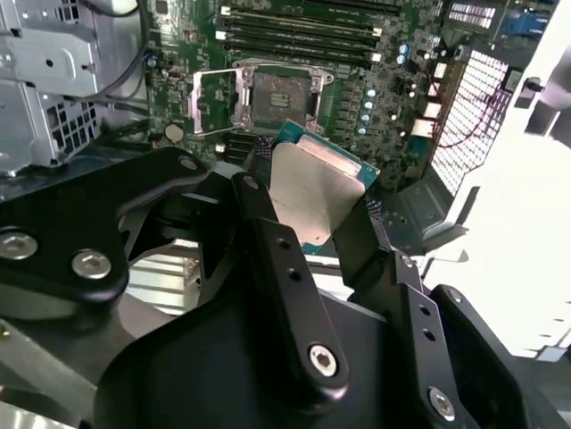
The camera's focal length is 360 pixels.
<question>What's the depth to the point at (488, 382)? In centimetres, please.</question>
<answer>8.9 cm.</answer>
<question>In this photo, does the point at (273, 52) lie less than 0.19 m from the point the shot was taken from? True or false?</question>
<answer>False.</answer>
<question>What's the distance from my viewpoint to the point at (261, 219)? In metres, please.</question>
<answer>0.091 m.</answer>
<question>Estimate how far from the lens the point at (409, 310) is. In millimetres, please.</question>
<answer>89 mm.</answer>
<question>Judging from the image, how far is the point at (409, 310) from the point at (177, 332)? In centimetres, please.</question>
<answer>5.7 cm.</answer>
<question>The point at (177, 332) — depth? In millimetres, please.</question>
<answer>63 mm.</answer>
